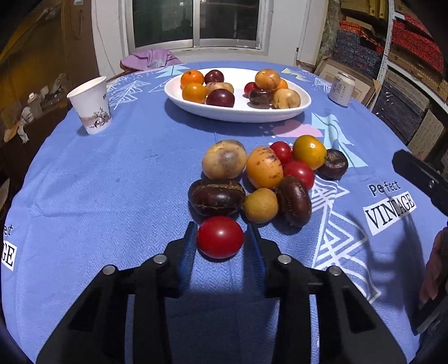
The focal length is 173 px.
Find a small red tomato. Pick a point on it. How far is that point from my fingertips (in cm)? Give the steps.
Where the fingertips would meet: at (220, 229), depth ≈ 13.1 cm
Small red tomato: at (220, 238), depth ≈ 10.4 cm
Forward = object depth - fingertip depth = 10.4 - 13.1 = -2.7 cm
Right of the fingertips ≈ 0.0 cm
Down from the fingertips ≈ -0.1 cm
Distance = √(forward² + right² + down²) = √((-2.7)² + 0.0² + (-0.1)²) = 2.7 cm
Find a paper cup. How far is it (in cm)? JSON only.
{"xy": [93, 109], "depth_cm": 19.3}
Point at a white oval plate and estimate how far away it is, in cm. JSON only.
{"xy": [238, 113], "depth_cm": 18.6}
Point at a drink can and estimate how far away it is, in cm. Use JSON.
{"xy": [342, 88], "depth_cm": 31.4}
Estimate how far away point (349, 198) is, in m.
0.155
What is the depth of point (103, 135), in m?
0.219
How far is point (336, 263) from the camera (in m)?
0.112
